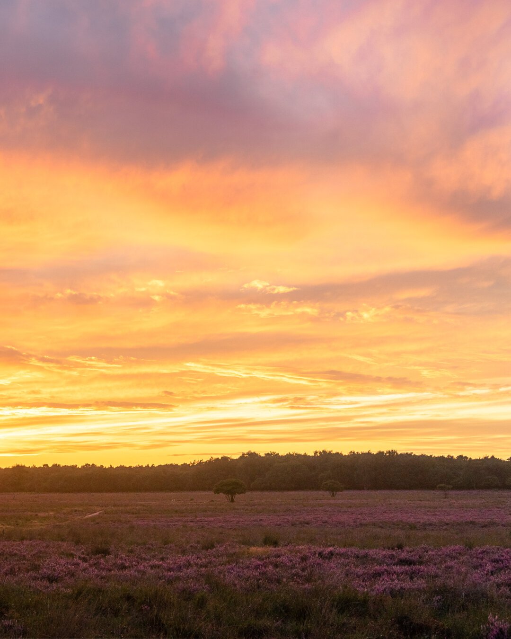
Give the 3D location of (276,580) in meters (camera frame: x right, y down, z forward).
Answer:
(0.52, 6.61, 13.02)

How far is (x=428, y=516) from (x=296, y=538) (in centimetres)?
2327

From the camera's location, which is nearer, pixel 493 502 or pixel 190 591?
pixel 190 591

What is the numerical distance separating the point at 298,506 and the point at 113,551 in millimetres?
44658

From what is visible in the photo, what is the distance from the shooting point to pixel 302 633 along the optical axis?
8.66m

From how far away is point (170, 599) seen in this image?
1025 centimetres

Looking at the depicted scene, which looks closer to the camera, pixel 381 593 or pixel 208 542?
pixel 381 593

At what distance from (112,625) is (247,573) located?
5.37 m

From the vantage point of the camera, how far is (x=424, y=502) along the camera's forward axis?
66.1 m

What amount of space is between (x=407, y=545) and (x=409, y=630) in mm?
13668

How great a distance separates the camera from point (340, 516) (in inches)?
1683

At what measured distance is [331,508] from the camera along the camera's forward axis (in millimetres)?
56344

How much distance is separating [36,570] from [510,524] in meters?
31.9

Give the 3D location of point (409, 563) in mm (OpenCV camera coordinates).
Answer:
(4921, 7785, 16344)

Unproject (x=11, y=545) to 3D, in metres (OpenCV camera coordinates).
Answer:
(-10.43, 9.63, 21.91)

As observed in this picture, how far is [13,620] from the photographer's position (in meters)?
8.67

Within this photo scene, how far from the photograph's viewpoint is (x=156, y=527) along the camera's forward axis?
33.0 m

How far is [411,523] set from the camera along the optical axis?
3484cm

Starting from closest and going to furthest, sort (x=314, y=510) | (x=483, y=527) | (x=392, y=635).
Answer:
(x=392, y=635), (x=483, y=527), (x=314, y=510)

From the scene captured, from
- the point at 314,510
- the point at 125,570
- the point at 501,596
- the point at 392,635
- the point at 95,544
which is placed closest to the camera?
the point at 392,635

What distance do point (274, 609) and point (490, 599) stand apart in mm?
4688

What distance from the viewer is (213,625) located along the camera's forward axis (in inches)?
351
